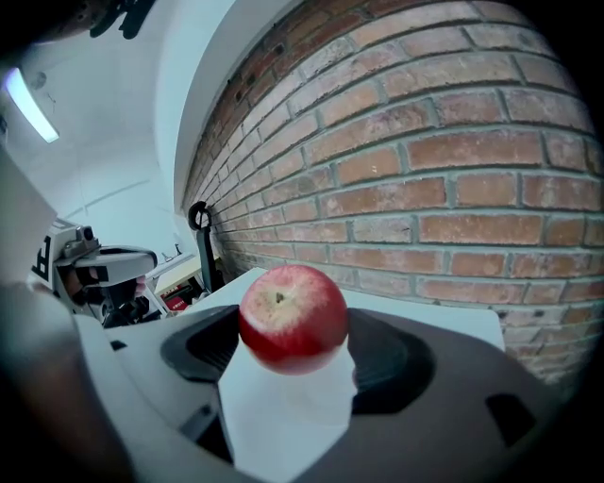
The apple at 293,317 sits 6.7 cm from the camera.
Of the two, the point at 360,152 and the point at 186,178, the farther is the point at 186,178.
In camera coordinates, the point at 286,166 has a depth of 32.1 cm.
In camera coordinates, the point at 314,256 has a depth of 38.2 cm.
